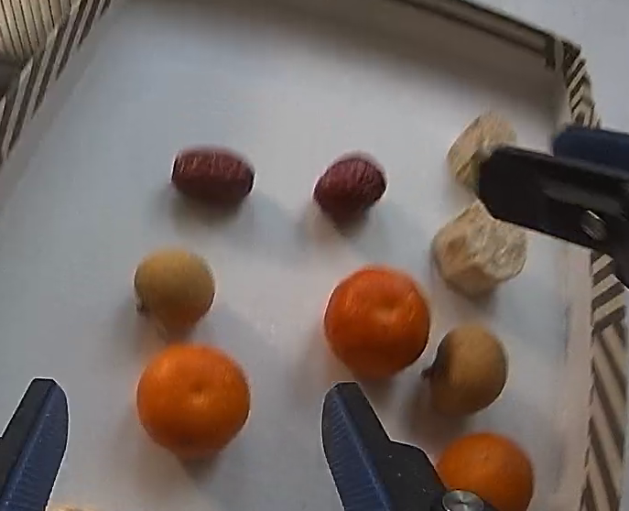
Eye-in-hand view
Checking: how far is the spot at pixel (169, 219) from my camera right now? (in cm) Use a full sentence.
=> The distance from the camera to the spot at pixel (169, 219) is 19.6 cm.
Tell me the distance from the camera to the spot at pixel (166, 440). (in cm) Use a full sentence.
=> From the viewpoint of this photo, the spot at pixel (166, 440) is 14.3 cm away.
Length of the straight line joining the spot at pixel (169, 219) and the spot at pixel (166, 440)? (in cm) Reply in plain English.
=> Straight-line distance, the spot at pixel (169, 219) to the spot at pixel (166, 440): 8.3 cm.
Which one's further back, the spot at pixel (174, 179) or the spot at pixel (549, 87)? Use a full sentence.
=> Of the spot at pixel (174, 179) and the spot at pixel (549, 87), the one with the larger depth is the spot at pixel (549, 87).
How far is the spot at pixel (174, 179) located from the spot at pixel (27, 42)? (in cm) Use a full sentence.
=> The spot at pixel (27, 42) lies at a distance from the spot at pixel (174, 179) of about 101.2 cm.
